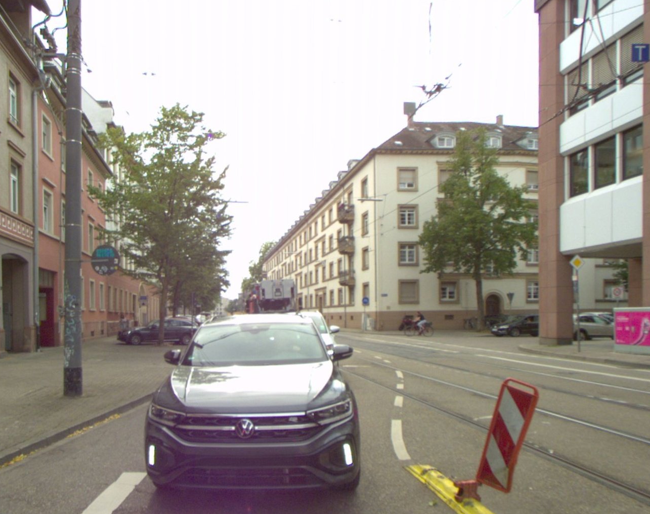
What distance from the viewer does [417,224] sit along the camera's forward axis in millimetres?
41916

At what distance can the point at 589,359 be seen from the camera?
16.7 metres

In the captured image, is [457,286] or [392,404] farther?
[457,286]

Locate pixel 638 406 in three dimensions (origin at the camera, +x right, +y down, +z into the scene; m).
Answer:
(5.12, 2.60, 8.79)

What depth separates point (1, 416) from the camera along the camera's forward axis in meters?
6.16

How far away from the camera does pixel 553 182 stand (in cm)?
2240

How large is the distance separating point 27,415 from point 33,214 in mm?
13264

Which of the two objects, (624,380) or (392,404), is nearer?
(392,404)

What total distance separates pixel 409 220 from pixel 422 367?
31.9m

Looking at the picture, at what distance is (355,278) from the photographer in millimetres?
46585

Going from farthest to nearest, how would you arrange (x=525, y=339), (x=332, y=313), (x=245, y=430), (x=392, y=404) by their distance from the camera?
1. (x=332, y=313)
2. (x=525, y=339)
3. (x=392, y=404)
4. (x=245, y=430)

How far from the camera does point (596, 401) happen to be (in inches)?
362

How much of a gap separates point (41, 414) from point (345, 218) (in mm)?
42018

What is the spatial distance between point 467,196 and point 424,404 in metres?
28.6

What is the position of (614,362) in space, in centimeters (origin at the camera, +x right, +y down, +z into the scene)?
(847, 333, 1579)

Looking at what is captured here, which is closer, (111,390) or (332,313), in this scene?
(111,390)

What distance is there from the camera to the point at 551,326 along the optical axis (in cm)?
2178

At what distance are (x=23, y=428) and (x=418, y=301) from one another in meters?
37.2

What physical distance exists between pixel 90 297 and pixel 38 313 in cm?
862

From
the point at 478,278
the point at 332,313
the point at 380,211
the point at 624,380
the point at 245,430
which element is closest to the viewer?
the point at 245,430

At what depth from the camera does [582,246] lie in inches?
817

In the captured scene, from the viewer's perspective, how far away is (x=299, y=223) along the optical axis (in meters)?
76.3

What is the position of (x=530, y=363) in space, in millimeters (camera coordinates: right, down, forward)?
(6342, 3518, 16173)
